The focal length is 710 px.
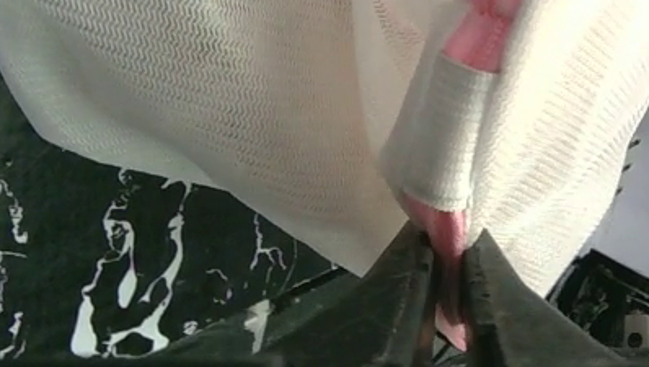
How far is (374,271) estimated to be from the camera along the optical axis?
0.113m

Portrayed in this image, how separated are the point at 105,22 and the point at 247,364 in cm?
12.0

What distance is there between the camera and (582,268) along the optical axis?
440 millimetres

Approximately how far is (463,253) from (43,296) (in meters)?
0.158

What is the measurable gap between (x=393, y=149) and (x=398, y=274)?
0.025 meters

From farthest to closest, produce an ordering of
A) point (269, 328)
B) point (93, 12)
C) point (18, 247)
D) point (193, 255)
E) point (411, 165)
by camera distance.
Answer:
point (269, 328), point (193, 255), point (18, 247), point (93, 12), point (411, 165)

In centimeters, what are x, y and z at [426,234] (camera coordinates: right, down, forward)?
(1.9, 0.9, 13.0)

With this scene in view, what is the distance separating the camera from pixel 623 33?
5.25 inches

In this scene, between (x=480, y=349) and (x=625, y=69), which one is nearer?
(x=480, y=349)

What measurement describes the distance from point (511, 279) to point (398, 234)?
32 mm

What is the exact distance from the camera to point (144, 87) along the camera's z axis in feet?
0.488

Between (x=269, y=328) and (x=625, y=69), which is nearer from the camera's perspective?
(x=625, y=69)

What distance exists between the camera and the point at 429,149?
0.118m

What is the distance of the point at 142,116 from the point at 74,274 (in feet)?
0.337

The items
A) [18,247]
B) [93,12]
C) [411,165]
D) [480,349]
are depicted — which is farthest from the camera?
[18,247]

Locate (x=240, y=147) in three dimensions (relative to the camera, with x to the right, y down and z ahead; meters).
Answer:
(-0.016, -0.007, 0.150)

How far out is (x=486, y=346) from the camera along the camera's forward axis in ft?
0.271

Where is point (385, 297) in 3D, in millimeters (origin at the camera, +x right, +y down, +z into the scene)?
(9, 16, 101)

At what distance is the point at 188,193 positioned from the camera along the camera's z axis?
0.859 feet

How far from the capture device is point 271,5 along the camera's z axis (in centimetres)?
14.4

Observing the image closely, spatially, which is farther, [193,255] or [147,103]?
[193,255]

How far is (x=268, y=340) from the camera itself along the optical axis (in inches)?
13.54
